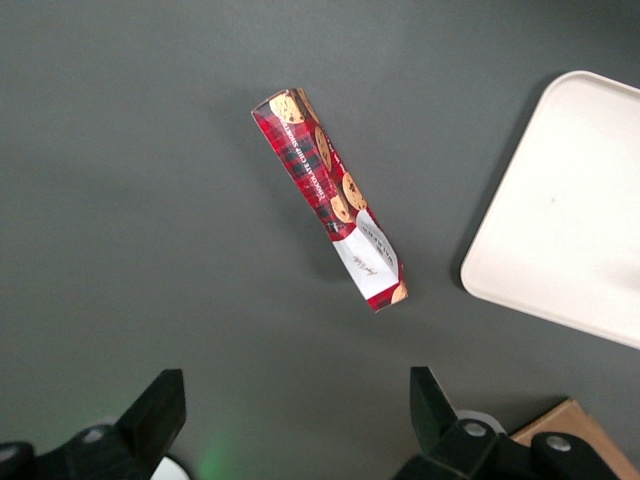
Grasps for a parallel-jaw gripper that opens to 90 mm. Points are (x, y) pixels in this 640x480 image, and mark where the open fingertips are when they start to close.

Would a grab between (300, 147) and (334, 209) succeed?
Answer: No

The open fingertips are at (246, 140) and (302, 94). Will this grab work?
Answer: No

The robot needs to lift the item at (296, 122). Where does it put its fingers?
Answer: [[297, 222], [369, 192]]

